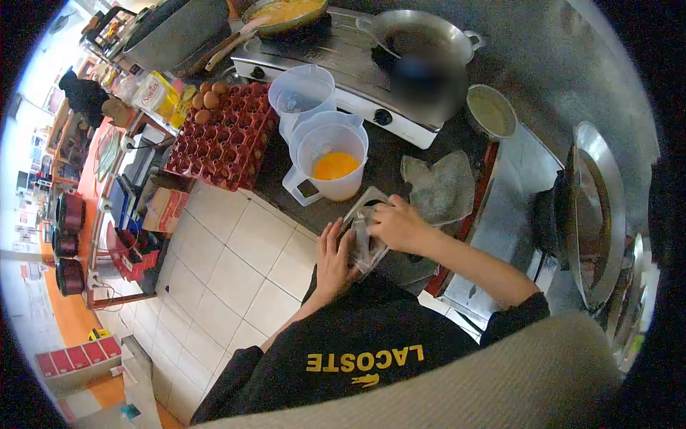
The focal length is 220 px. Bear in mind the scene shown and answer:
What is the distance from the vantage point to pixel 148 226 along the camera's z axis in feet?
3.962

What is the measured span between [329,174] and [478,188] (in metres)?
0.413

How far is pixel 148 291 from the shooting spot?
4.995ft

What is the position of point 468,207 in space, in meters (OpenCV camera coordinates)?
(0.358, -0.016, 0.492)

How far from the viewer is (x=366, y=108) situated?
19.64 inches

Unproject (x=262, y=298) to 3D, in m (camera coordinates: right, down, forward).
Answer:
(-0.479, 0.602, 1.427)

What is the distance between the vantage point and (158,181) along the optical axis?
3.934 feet

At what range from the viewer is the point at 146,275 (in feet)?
4.672

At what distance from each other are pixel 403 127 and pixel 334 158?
0.649 ft

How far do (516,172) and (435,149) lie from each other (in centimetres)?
32.8

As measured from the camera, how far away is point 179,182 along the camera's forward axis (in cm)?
134.8

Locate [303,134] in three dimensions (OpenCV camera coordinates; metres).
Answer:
(-0.050, -0.146, 0.384)

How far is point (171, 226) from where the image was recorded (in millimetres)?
1431

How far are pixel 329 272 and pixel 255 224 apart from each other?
1.224 metres

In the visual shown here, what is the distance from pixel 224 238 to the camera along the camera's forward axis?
1.527 m

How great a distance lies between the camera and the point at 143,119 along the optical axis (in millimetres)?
1374

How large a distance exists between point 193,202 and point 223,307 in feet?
2.789
